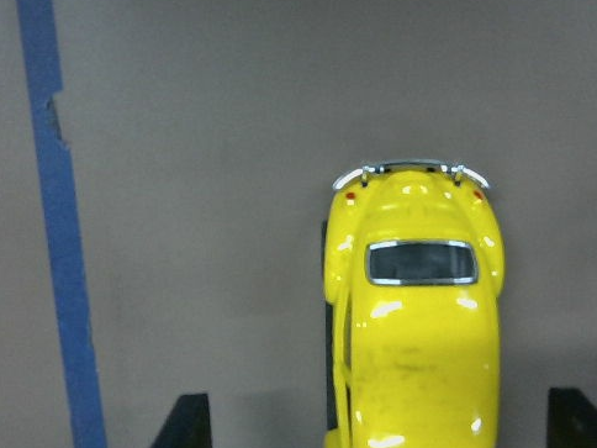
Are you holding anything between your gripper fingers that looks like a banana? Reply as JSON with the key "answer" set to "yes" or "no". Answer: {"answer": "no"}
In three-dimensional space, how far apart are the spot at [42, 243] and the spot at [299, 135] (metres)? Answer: They're about 0.083 meters apart.
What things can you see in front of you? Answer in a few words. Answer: A yellow toy car, blue tape, gripper fingertips
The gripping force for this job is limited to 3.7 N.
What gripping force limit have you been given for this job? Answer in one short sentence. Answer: The gripping force limit is 3.7 N.
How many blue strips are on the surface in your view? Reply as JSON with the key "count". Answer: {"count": 1}
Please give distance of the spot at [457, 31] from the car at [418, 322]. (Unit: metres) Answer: 0.082 meters or so.
